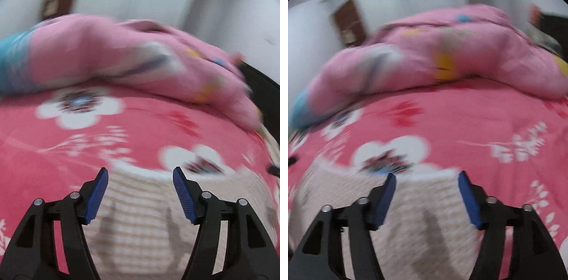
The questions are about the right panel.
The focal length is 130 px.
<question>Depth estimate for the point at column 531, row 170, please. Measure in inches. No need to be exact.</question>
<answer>8 in.</answer>
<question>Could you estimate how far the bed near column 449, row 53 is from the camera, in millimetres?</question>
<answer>384 mm.</answer>
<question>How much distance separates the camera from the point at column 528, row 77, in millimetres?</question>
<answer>320 mm.</answer>
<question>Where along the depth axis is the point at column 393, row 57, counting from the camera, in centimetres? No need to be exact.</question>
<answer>44 cm.</answer>
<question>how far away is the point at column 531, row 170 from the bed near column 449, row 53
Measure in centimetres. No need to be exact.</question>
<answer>42 cm.</answer>
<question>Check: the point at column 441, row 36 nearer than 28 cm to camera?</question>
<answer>No.</answer>
